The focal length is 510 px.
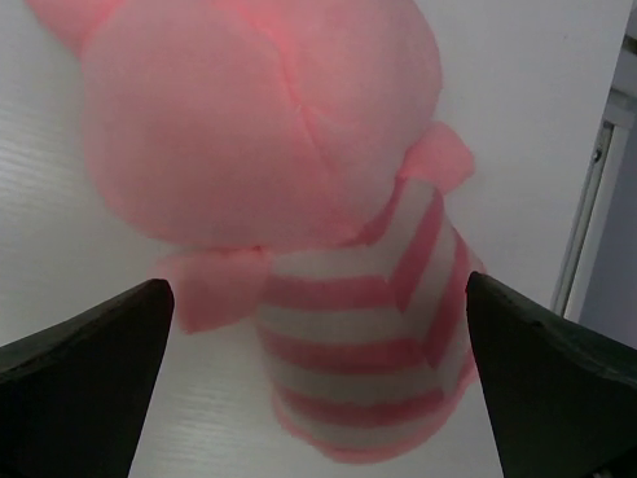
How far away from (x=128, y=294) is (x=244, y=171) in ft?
0.138

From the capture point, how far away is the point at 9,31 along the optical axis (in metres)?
0.174

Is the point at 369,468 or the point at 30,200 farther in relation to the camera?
the point at 369,468

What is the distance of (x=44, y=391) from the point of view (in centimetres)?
8.7

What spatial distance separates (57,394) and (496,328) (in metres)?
0.092

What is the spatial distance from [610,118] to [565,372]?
0.212 m

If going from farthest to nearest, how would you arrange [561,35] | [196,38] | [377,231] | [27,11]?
1. [561,35]
2. [27,11]
3. [377,231]
4. [196,38]

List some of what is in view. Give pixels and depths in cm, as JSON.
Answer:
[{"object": "pink striped-leg animal", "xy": [269, 127], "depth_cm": 12.3}]

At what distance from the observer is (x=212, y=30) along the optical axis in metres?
0.123

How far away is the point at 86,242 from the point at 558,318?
15.9 cm

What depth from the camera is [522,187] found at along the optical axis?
234 mm

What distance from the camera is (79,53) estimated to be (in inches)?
5.23

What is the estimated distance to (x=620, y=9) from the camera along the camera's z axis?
237 millimetres

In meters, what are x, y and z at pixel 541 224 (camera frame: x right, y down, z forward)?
(0.106, -0.007, 0.239)

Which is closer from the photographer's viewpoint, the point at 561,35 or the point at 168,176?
the point at 168,176

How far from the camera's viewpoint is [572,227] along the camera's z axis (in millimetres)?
244

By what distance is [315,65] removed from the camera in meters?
0.122

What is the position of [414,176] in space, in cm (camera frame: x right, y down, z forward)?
(3.0, -1.9, 15.5)
